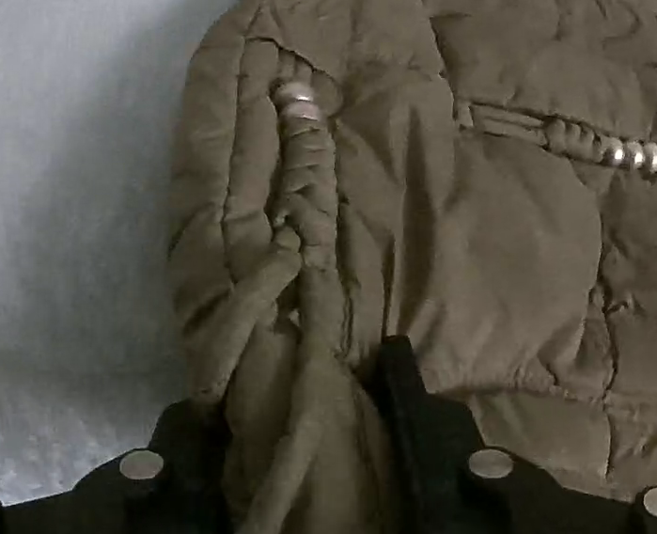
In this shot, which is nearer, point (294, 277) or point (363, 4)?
point (294, 277)

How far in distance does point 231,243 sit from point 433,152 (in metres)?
0.058

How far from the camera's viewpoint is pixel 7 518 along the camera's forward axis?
6.7 centimetres

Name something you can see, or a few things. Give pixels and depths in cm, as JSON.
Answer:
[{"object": "jacket", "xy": [555, 141], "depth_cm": 15.9}, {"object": "drawcord", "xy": [269, 479], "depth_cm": 8.7}]

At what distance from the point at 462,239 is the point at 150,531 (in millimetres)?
94

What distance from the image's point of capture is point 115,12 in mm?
180

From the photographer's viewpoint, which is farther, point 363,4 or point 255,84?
point 363,4

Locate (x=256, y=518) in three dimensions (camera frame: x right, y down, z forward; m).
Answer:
(-0.011, 0.039, 0.083)

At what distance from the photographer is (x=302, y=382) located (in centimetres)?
10.0

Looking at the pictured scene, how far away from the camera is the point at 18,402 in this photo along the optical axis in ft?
0.387

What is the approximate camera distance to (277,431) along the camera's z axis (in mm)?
97

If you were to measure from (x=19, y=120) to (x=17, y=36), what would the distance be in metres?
0.040

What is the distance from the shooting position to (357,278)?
0.121 m

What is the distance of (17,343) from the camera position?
0.407ft

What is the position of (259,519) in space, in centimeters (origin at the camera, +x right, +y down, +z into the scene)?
(-1.0, 3.9, 8.3)

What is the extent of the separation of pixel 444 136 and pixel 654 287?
7.3cm

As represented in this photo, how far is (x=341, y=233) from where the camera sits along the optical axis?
0.126 meters

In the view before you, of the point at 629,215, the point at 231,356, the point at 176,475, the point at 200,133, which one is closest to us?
the point at 176,475
